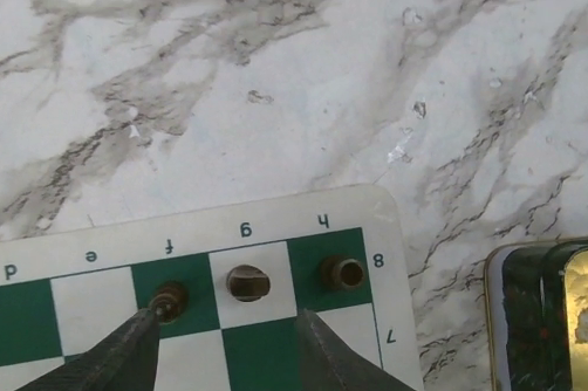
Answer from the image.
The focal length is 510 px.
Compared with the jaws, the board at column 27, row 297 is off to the left.
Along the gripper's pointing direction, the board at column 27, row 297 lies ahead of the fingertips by 55 millimeters.
